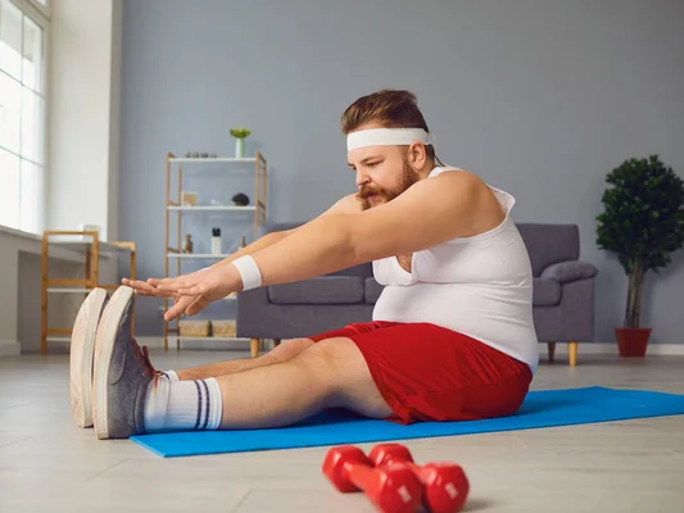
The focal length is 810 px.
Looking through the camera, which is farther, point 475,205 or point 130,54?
point 130,54

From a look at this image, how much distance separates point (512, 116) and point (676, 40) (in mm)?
1487

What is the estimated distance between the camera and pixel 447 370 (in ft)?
5.64

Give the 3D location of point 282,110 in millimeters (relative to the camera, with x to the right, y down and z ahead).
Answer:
(-488, -1205, 6679)

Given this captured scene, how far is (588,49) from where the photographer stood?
666cm

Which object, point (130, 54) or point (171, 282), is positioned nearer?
point (171, 282)

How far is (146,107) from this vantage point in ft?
22.1

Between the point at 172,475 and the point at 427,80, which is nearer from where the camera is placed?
the point at 172,475

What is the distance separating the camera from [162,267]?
6680mm

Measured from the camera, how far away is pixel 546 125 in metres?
6.61

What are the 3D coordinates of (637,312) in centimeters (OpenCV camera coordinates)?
(223, 42, 614)

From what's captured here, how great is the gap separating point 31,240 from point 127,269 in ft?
4.12

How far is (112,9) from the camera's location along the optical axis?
648cm

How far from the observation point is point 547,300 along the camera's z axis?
4.84 m

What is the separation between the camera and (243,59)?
671 cm

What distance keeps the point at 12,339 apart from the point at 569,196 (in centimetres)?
432

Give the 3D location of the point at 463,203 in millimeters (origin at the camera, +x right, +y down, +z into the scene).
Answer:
(253, -110, 1678)

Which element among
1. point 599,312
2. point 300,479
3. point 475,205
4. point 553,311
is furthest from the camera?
point 599,312

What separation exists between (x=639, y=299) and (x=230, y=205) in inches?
129

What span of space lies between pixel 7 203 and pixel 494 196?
4.65 meters

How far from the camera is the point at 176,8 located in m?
6.77

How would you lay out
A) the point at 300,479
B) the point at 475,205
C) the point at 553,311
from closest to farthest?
the point at 300,479 → the point at 475,205 → the point at 553,311

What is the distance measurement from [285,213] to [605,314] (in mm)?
2700
